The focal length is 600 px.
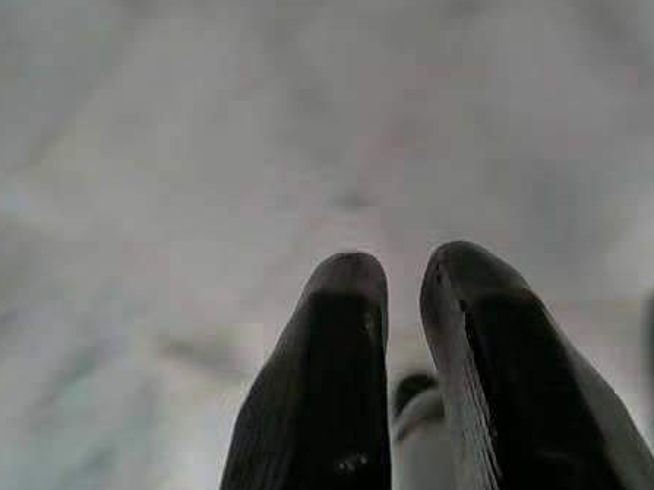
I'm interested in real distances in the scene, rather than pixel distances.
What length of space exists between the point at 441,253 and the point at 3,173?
882mm

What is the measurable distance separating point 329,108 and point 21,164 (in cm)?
43.1

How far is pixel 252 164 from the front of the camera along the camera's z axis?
78.7 cm

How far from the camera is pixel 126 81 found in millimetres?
820

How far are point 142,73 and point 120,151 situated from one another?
4.34 inches

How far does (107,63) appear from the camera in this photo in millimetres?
826

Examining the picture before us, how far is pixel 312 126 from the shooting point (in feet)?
2.575

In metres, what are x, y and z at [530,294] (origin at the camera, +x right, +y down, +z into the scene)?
(0.027, 0.007, 0.077)

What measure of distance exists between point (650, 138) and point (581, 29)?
17.0 centimetres

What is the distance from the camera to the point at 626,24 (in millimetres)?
760

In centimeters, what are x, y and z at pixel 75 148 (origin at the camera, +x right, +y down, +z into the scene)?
(-34.1, -13.1, 82.5)

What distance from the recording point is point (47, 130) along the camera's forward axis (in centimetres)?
83.3

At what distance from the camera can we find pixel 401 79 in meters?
0.780

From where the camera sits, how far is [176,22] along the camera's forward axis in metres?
0.815

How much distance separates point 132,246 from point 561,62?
0.616m

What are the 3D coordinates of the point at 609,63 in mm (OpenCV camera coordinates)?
(373, -240, 757)

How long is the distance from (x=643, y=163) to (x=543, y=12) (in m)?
0.239

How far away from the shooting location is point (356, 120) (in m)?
0.780
